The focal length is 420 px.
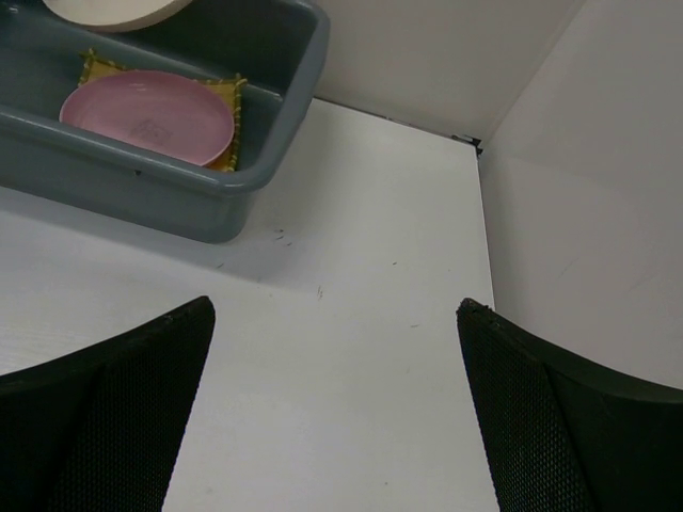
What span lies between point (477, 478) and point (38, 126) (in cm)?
52.3

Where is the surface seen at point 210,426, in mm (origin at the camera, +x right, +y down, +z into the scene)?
(-130, 160, 385)

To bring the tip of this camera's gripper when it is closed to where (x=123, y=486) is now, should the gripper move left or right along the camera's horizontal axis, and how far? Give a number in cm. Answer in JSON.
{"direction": "left", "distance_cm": 4.4}

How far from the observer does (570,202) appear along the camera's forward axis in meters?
0.497

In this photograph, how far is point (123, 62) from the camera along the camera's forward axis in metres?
0.606

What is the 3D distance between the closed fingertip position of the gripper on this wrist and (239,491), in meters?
0.300

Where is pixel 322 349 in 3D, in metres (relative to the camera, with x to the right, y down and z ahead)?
(-0.031, 0.105, 0.456)

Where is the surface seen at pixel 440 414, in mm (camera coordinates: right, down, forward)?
(97, 175, 451)

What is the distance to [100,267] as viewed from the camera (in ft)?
1.433

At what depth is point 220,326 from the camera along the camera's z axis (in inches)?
17.25

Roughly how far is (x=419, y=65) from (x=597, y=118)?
28.3 centimetres

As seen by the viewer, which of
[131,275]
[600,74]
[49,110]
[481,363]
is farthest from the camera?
[49,110]

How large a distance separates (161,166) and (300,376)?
0.793 ft

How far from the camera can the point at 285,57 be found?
2.017 ft

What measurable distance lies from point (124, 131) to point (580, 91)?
1.884 feet

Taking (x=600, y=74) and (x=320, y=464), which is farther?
(x=600, y=74)

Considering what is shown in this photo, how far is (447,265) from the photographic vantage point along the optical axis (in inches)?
22.43

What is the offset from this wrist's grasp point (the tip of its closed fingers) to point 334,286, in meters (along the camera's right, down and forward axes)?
(-0.014, 0.021, 0.354)

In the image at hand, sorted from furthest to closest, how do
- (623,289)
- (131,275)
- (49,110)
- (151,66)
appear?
(151,66), (49,110), (131,275), (623,289)

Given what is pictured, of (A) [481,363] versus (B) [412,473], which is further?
(B) [412,473]

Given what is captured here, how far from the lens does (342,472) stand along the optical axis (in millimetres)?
394

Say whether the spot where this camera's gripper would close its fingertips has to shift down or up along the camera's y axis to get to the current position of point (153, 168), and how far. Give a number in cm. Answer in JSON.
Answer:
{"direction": "up", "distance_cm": 9.2}

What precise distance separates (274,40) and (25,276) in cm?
43.8

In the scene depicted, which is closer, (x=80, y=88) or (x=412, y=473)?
(x=412, y=473)

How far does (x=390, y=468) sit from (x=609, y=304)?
0.268 m

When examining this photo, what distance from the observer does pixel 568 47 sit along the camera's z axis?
57.0cm

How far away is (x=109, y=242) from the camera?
1.491ft
